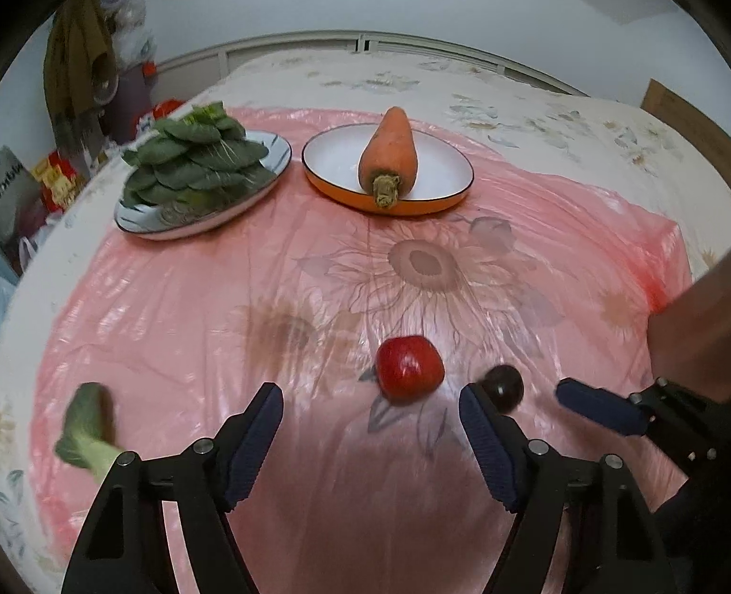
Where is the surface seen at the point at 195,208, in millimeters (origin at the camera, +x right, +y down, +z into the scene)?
(-141, -75, 205)

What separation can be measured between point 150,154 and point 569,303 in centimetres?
34.4

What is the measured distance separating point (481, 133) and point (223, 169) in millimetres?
371

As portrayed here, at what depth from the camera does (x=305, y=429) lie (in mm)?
130

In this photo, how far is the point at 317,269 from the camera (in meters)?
0.186

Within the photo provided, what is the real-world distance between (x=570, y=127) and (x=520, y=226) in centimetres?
70.0

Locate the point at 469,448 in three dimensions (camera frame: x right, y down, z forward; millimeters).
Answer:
(55, 79, 132)

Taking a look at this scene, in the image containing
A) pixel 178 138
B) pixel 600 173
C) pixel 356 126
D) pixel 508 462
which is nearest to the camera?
pixel 508 462

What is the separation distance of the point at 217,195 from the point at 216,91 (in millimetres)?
596

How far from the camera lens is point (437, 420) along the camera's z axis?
0.141 m

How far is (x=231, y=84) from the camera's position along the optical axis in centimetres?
53.9

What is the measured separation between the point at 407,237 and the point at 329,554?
8.27 inches

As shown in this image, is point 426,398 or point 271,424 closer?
point 271,424

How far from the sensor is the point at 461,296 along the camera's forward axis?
0.611ft

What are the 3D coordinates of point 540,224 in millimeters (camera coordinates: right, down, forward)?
(174, -74, 247)

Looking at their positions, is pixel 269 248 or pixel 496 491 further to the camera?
pixel 269 248

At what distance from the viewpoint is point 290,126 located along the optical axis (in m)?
0.312

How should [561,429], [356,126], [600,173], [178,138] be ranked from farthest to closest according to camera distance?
1. [600,173]
2. [356,126]
3. [178,138]
4. [561,429]

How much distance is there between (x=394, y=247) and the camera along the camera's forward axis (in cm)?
20.7

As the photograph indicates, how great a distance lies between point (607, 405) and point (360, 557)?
0.141 metres

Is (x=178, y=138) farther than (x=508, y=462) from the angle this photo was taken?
Yes

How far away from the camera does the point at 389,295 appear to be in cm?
18.1

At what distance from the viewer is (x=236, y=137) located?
0.686 ft
